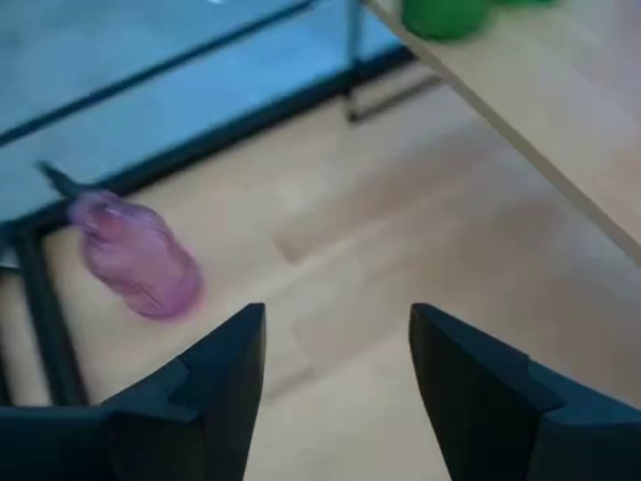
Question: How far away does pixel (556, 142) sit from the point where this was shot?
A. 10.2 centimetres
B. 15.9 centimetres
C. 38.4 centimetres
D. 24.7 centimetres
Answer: D. 24.7 centimetres

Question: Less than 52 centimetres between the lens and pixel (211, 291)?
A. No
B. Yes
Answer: B. Yes

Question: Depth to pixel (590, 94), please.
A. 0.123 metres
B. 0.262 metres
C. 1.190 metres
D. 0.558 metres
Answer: B. 0.262 metres

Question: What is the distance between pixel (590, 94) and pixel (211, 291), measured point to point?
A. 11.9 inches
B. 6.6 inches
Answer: A. 11.9 inches

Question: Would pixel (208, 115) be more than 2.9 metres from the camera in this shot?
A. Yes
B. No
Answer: B. No

